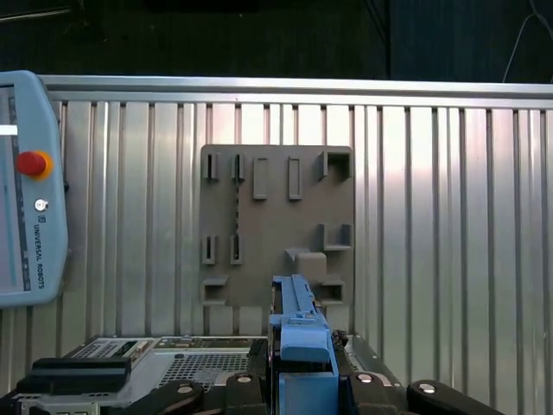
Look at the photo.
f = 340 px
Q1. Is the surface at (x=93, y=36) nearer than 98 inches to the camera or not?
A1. Yes

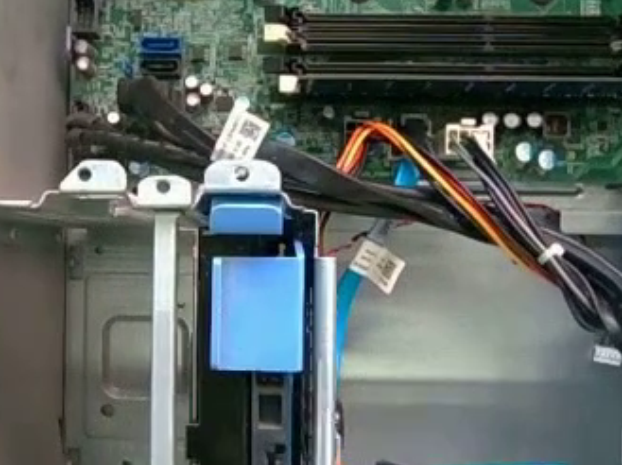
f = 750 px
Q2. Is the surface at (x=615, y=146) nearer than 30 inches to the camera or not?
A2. Yes

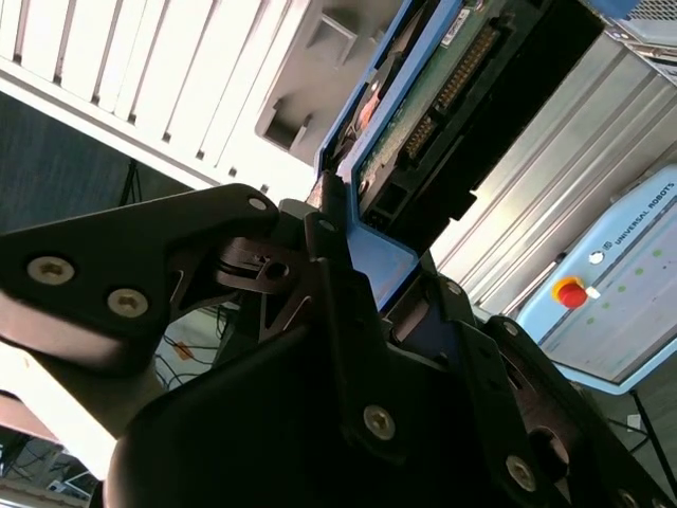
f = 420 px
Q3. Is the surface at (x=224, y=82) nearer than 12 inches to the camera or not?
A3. No

